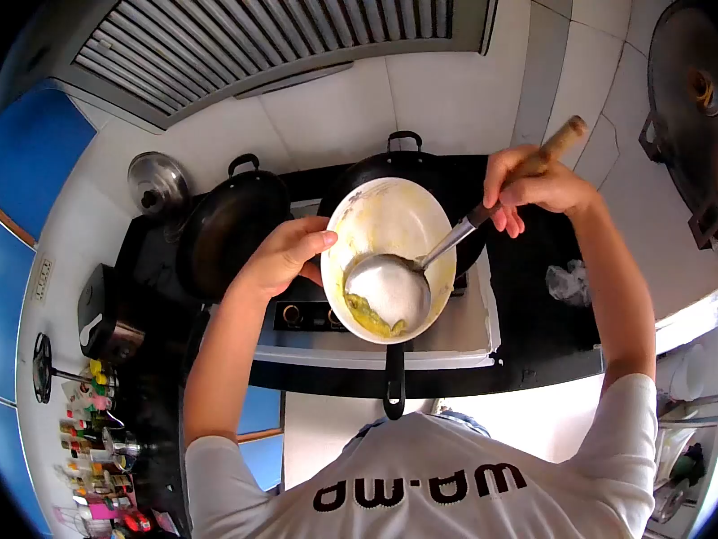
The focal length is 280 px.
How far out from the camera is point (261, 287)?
282mm

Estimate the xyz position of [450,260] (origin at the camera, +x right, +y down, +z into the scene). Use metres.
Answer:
(0.129, -0.013, 0.373)

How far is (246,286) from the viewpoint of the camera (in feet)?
0.902

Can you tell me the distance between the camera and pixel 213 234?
23.29 inches

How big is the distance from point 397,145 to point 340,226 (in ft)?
1.482

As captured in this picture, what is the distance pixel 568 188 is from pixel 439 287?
224 mm

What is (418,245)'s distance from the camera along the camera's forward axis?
372 millimetres

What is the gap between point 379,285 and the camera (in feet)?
1.094

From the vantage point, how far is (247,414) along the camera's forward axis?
1.166m

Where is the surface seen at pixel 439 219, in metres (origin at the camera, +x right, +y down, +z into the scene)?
(0.106, -0.066, 0.350)

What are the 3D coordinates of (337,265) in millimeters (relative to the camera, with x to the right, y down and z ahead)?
(-25, -5, 317)

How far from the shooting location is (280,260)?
0.887 feet

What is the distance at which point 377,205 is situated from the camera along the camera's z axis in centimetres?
33.7

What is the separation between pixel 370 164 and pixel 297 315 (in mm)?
369

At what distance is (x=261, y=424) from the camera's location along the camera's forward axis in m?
1.171

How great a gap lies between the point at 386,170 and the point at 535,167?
0.420m

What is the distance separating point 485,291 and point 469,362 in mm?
155

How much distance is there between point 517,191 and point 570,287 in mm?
453
